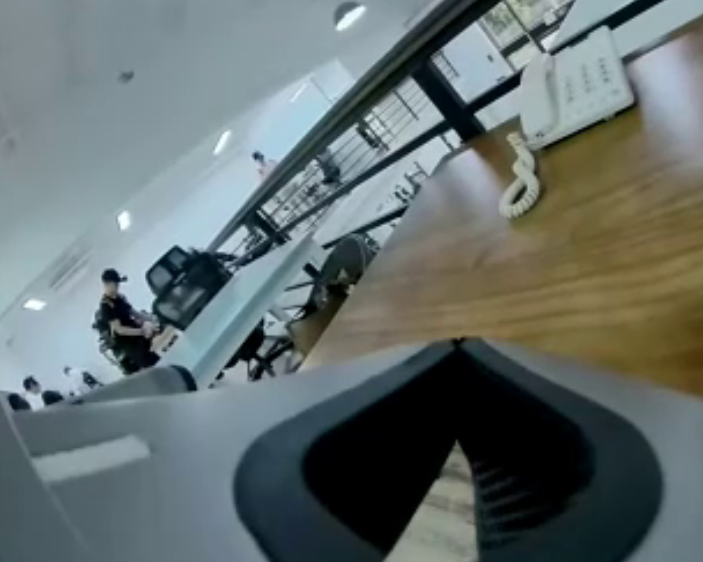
Figure out whether point (502, 158) or point (685, 105) is nearer the camera.
(a) point (685, 105) (b) point (502, 158)
Answer:
(a) point (685, 105)
Looking at this photo, would you say point (648, 149) is nearer to the camera than point (403, 248)?
(a) Yes (b) No
Answer:
(a) Yes
Estimate how far from the lens point (660, 318) is.
(a) 0.147 metres (b) 0.035 metres (c) 0.072 metres
Answer:
(a) 0.147 metres
distance camera point (426, 26)
(a) 1.046 metres (b) 0.582 metres
Answer:
(b) 0.582 metres
How far from the camera would you say point (186, 292) is?
(a) 0.387 metres (b) 0.696 metres (c) 1.252 metres (d) 2.252 metres
Answer:
(d) 2.252 metres
Point (502, 158) to point (648, 149), how far?
(a) 0.270 metres (b) 0.133 metres
Answer:
(a) 0.270 metres
